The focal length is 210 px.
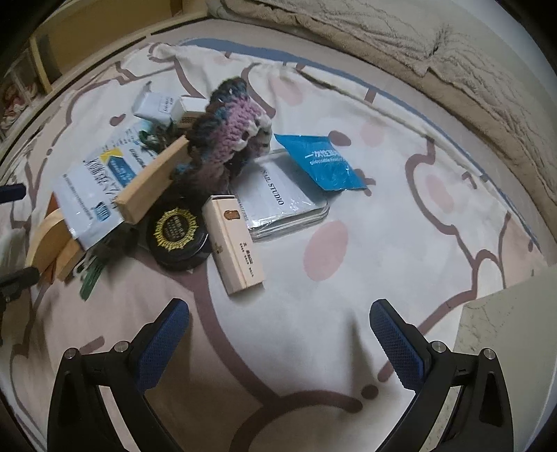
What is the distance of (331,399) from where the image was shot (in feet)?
0.361

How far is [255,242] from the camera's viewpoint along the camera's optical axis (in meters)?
0.146

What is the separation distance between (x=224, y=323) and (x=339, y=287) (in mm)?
78

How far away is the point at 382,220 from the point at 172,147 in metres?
0.170

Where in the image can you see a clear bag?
(282, 198)

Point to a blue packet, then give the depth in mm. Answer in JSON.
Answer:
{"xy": [323, 160], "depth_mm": 155}

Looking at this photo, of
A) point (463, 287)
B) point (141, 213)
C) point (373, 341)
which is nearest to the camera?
point (141, 213)

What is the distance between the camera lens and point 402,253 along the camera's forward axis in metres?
0.156

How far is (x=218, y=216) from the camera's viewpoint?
0.394ft

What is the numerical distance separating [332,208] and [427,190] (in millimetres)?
120

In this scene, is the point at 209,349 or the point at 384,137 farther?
the point at 384,137

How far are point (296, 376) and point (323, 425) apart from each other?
0.043 metres

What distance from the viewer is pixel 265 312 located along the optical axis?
5.06 inches

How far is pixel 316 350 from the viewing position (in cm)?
12.2

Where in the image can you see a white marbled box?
[504,333]

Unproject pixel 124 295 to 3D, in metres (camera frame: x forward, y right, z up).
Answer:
(0.118, -0.109, -0.037)

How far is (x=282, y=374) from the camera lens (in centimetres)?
11.4

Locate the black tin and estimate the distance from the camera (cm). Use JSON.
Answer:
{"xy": [177, 233], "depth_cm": 12.9}

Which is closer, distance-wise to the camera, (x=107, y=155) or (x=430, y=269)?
(x=107, y=155)

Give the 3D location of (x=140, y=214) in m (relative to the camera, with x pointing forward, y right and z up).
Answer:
(0.103, -0.080, 0.016)

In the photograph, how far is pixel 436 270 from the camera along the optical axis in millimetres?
155

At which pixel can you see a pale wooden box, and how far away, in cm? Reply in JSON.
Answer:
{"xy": [233, 239], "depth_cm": 12.0}
